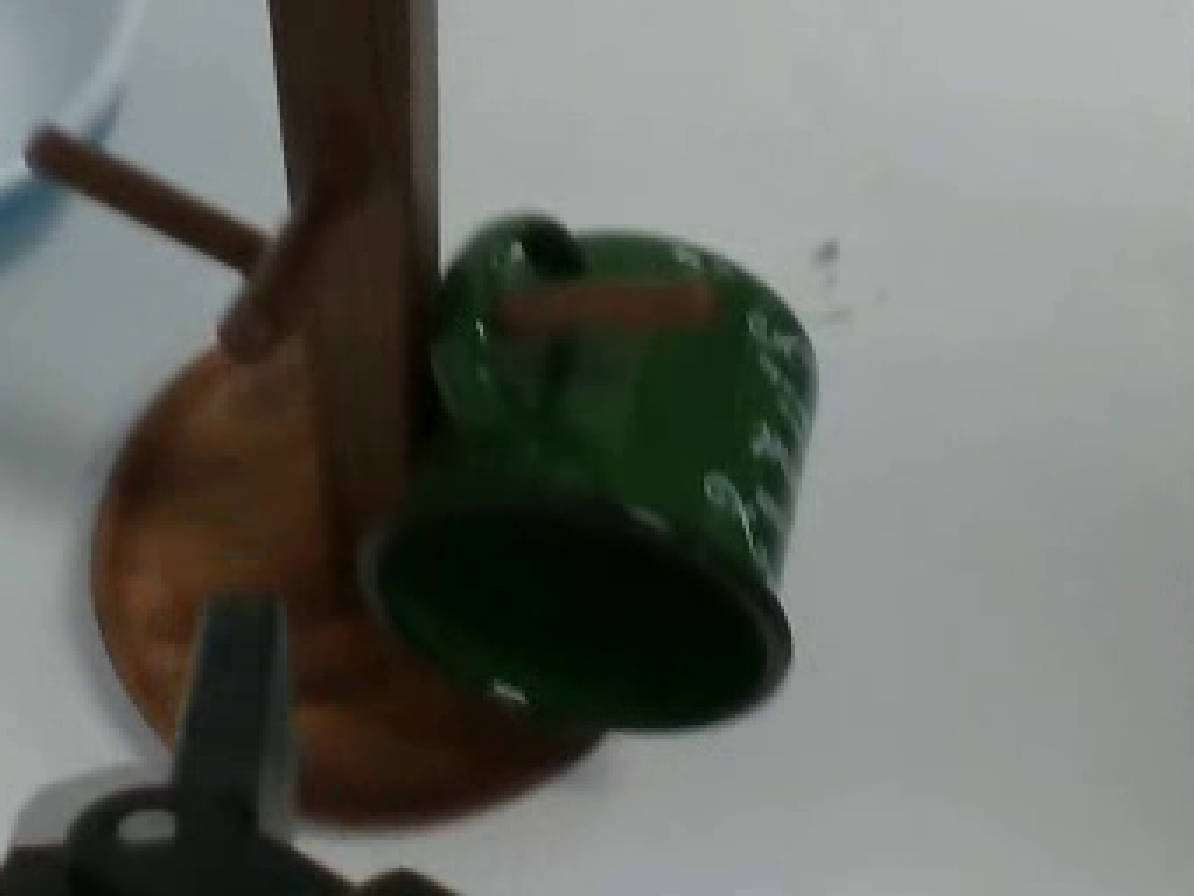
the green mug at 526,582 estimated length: 4.4 in
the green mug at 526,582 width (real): 3.0 in
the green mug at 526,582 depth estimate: 19.7 in
